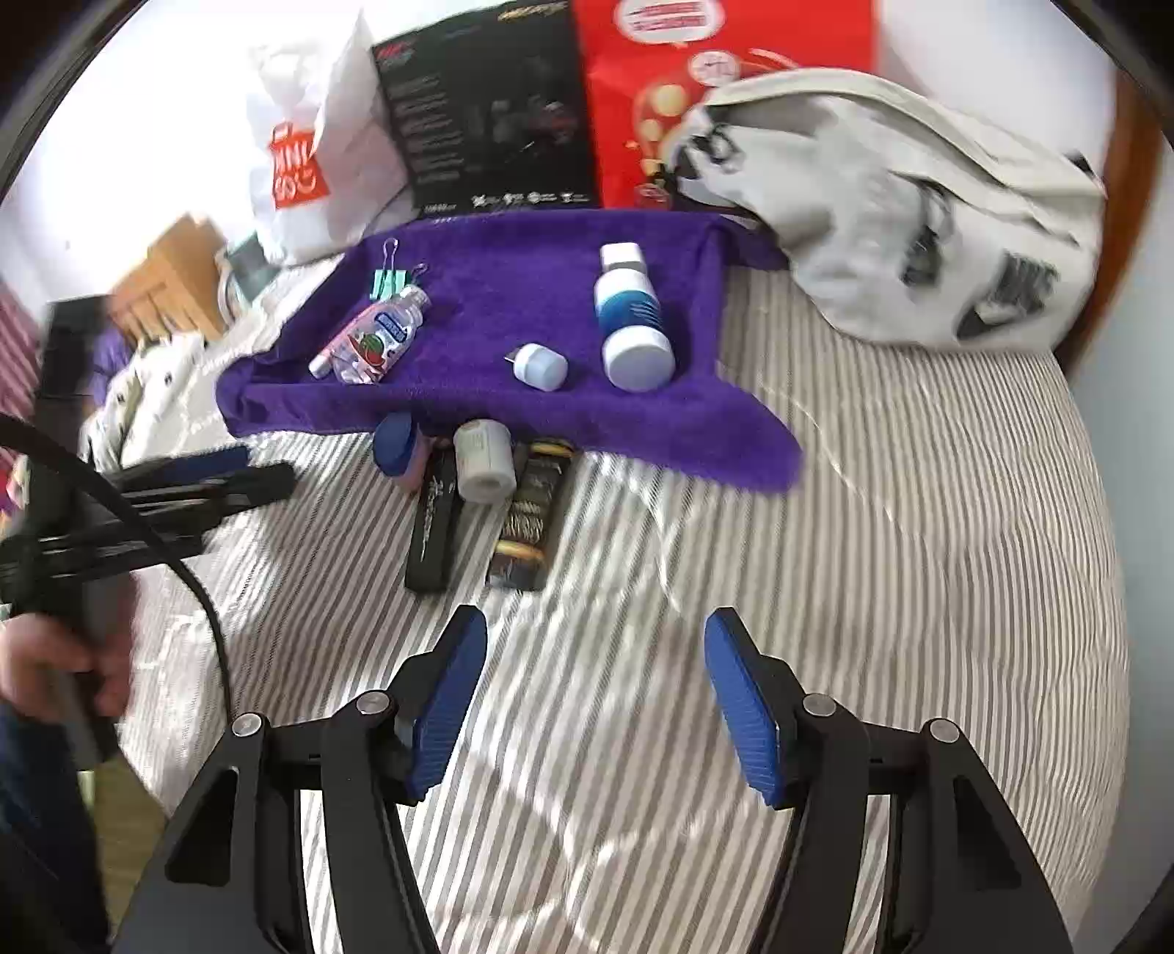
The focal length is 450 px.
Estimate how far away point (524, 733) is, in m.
0.167
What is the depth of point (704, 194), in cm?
31.0
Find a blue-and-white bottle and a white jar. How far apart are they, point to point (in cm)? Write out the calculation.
Blue-and-white bottle: at (633, 323), depth ~ 22.4 cm
White jar: at (481, 461), depth ~ 20.5 cm
Difference in the image plane ~ 10.4 cm
Depth difference = 22.4 - 20.5 = 1.9 cm
Straight-line distance = sqrt(difference in the image plane**2 + depth difference**2) = sqrt(10.4**2 + 1.9**2) = 10.6 cm
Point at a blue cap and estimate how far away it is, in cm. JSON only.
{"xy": [395, 441], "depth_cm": 20.9}
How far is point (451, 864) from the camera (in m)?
0.138
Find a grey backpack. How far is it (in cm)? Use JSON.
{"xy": [918, 221], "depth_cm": 17.0}
